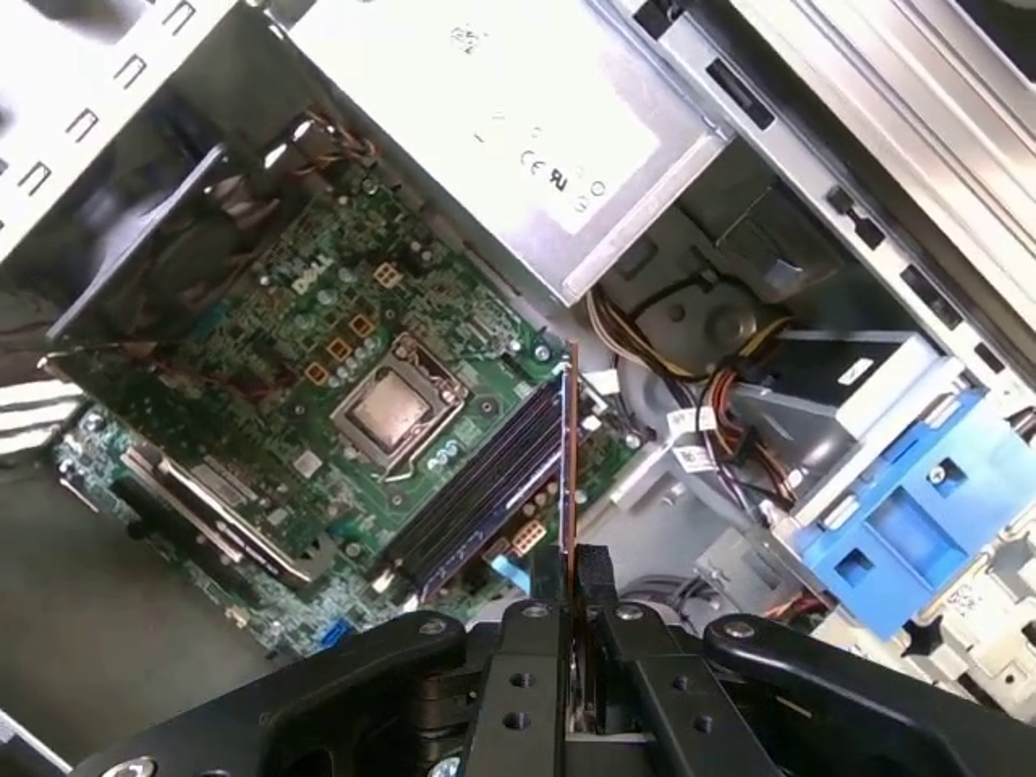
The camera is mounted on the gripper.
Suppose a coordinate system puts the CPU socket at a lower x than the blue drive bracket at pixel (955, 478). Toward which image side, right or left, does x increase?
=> right
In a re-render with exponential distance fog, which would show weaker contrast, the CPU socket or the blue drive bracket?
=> the CPU socket
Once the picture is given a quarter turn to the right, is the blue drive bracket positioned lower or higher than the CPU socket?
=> lower
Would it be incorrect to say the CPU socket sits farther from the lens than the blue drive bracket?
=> no
